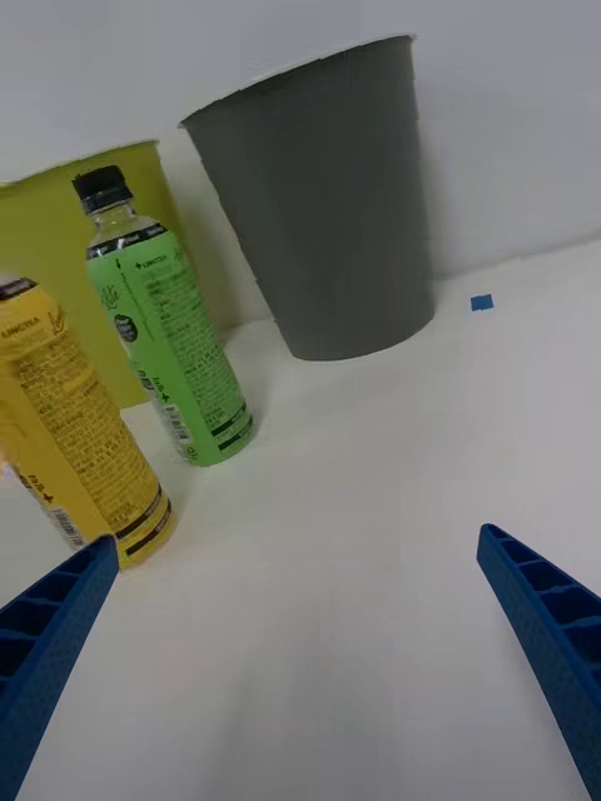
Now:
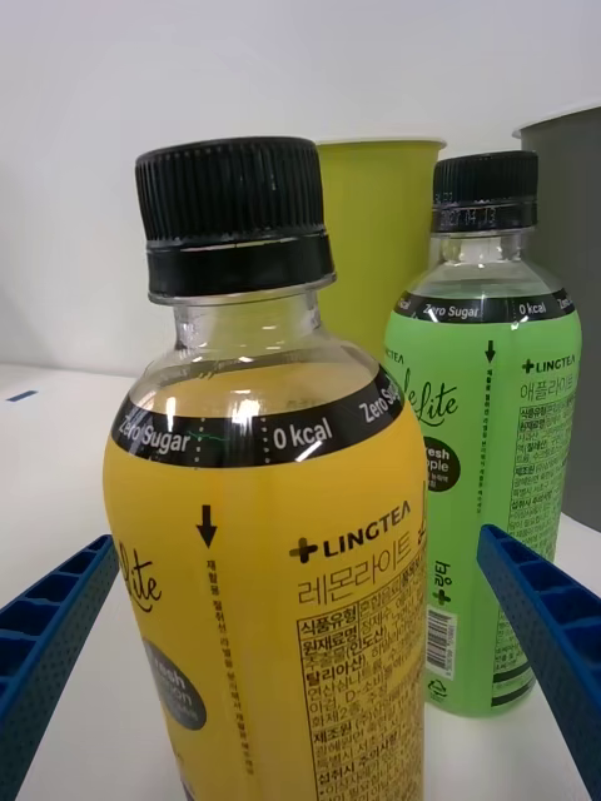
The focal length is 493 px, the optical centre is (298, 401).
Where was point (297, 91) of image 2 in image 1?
[58, 116]
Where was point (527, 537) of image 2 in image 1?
[186, 350]
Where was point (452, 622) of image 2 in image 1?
[176, 409]
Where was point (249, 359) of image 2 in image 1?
out of view
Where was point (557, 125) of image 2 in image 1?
[188, 123]
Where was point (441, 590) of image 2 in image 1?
[162, 393]
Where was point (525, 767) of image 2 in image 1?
[236, 469]
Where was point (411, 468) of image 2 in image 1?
[35, 307]
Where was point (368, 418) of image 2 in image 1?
[10, 292]
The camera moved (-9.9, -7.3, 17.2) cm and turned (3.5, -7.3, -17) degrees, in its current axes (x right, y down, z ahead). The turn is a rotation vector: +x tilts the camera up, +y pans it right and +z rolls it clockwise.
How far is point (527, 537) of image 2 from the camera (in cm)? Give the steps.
Match in image 1: (186, 350)
Lens distortion: small
Without the rotation = (186, 350) rotated by (-3.5, 7.3, 17) degrees = (265, 360)
Parallax in x = 265 - 527 = -262 px
Pixels from centre = 265 - 298 = -33 px
Depth = (focal length × move right - pixels from centre × move ahead) / parallax = (493 × (-9.9) - (-33) × 17.2) / (-262) = (-4880.7 - (-567.6)) / (-262) = -4313.1 / (-262) = 16.5 cm
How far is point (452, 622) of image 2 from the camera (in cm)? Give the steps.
Match in image 1: (176, 409)
Lens distortion: small
Without the rotation = (176, 409) rotated by (-3.5, 7.3, 17) degrees = (239, 412)
Parallax in x = 239 - 452 = -213 px
Pixels from centre = 239 - 298 = -59 px
Depth = (focal length × move right - pixels from centre × move ahead) / parallax = (493 × (-9.9) - (-59) × 17.2) / (-213) = (-4880.7 - (-1014.8)) / (-213) = -3865.9 / (-213) = 18.1 cm
